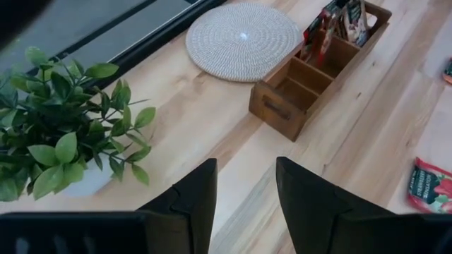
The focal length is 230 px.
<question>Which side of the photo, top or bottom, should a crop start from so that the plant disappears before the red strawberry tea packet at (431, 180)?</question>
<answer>top</answer>
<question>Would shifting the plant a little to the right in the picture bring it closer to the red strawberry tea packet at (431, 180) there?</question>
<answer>yes</answer>
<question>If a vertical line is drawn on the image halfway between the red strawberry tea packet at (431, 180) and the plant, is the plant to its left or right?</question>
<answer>left</answer>
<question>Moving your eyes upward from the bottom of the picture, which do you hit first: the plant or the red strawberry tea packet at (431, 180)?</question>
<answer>the red strawberry tea packet</answer>
